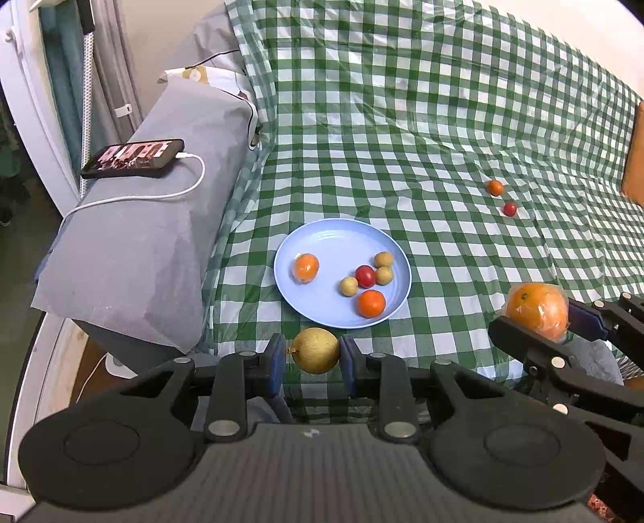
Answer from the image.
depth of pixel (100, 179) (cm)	32.2
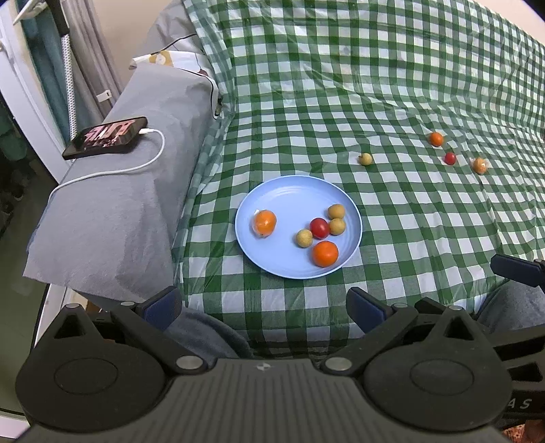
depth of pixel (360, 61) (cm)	56.7
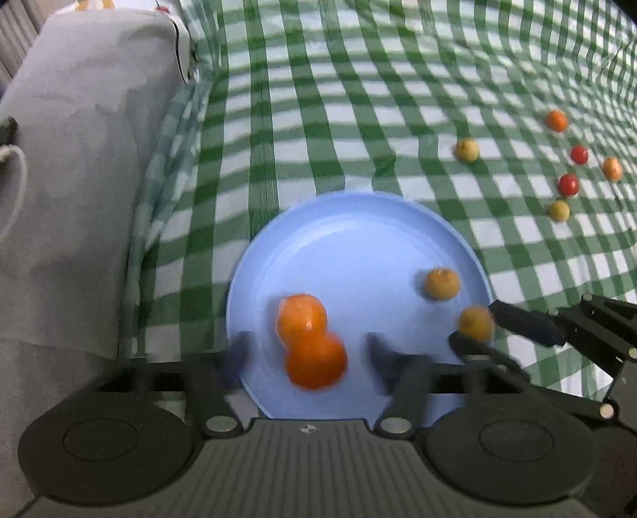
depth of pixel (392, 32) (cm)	35.2
